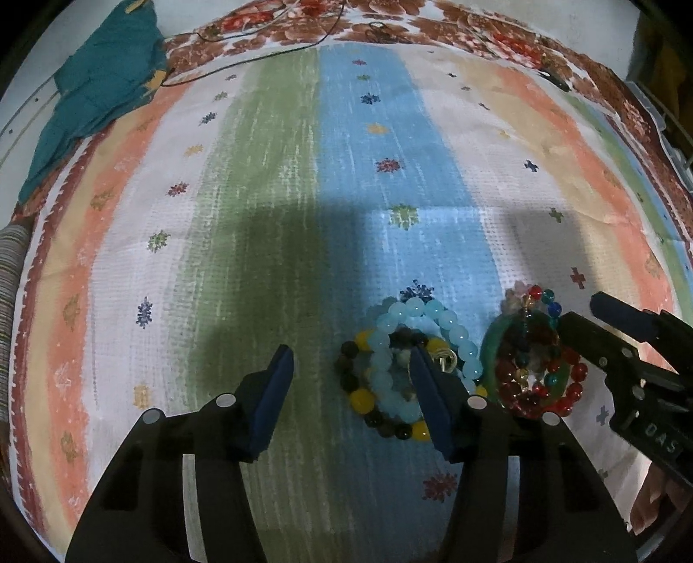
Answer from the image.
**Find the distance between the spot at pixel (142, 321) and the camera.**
It's 0.144m away.

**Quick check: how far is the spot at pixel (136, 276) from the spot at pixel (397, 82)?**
About 0.347m.

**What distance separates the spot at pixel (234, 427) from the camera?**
Around 0.062m.

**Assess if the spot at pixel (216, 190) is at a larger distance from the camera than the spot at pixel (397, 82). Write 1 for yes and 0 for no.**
0

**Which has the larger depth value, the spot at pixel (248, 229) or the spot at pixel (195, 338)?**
The spot at pixel (248, 229), I'd say.

